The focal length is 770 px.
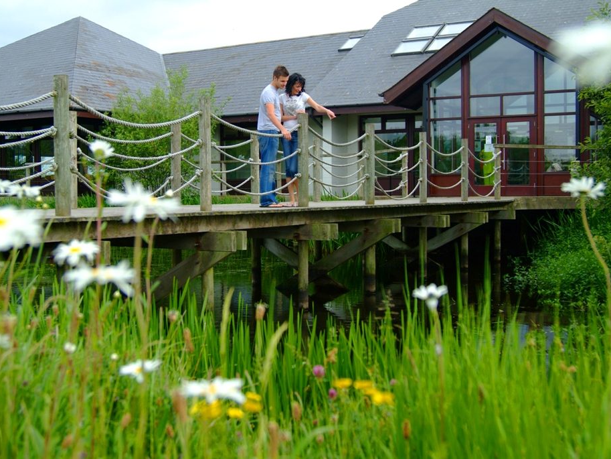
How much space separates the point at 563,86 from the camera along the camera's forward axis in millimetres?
18040

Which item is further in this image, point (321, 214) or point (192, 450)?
point (321, 214)

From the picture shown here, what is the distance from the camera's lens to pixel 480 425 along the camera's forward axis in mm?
2436

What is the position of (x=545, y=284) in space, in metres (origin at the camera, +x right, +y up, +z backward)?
(3.75, -0.86, -12.08)

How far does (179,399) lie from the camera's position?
1418 mm

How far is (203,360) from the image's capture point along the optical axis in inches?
178

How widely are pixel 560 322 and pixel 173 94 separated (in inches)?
566

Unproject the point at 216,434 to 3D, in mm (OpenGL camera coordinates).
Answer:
(-309, -712, -2692)

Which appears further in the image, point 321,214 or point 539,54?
point 539,54

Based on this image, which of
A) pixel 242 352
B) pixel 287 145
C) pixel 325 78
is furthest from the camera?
pixel 325 78

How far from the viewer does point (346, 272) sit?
14.5 meters

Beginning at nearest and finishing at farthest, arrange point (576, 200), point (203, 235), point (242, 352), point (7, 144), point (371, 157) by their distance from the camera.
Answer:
point (242, 352), point (7, 144), point (203, 235), point (371, 157), point (576, 200)

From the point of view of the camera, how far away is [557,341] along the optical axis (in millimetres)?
3198

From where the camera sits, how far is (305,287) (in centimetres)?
1094

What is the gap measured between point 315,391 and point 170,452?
66.4 inches

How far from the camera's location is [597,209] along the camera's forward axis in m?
10.2

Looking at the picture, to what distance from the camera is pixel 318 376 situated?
2.80 m

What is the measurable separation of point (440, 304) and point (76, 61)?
16540mm

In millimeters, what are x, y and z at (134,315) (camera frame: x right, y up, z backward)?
(-1015, -508, -4595)

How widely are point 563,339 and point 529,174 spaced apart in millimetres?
11535

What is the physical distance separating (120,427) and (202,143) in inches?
236

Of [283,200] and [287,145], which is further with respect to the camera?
[283,200]

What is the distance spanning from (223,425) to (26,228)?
158cm
